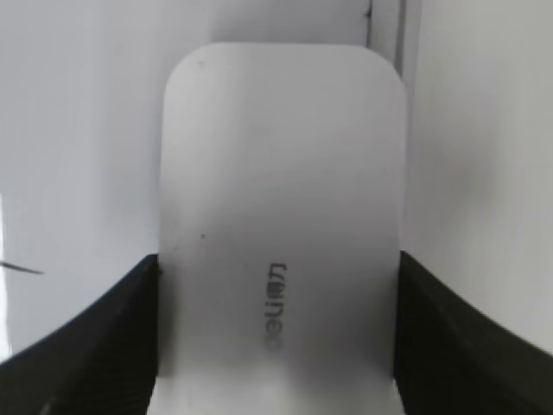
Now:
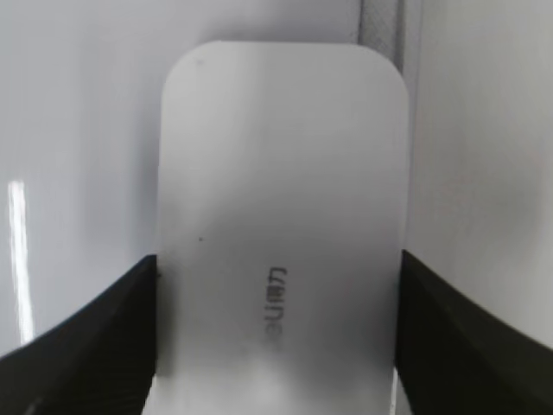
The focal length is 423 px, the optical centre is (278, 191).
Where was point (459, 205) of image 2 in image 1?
[434, 205]
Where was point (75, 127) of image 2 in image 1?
[107, 142]
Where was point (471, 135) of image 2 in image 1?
[442, 146]
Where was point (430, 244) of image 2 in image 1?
[411, 238]
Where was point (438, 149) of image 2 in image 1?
[415, 158]
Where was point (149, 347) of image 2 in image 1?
on the gripper
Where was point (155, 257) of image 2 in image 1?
on the gripper
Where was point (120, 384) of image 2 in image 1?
on the gripper
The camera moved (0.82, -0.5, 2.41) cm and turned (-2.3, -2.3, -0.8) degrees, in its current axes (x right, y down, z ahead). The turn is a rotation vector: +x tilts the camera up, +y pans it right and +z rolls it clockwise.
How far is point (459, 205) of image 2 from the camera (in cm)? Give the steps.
Same point in image 1: (434, 205)
Lens distortion: small
Without the rotation = (434, 205) rotated by (2.3, 2.3, 0.8) degrees = (453, 190)
Shift in y = 190 - 205 = -15 px
Pixels from centre = 190 - 191 = -1 px
Depth = (focal length * move down - pixels from centre * move ahead) / shift = (423 * (-0.5) - (-1) * 2.41) / (-15) = (-211.5 - (-2.41)) / (-15) = -209.09 / (-15) = 13.9 cm
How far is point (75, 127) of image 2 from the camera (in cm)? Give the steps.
Same point in image 1: (107, 142)
Lens distortion: small
Without the rotation = (107, 142) rotated by (2.3, 2.3, 0.8) degrees = (126, 123)
Shift in x = 126 - 75 = 51 px
Pixels from centre = 126 - 278 = -152 px
Depth = (focal length * move right - pixels from centre * move ahead) / shift = (423 * 0.82 - (-152) * 2.41) / 51 = (346.86 - (-366.32)) / 51 = 713.18 / 51 = 14.0 cm
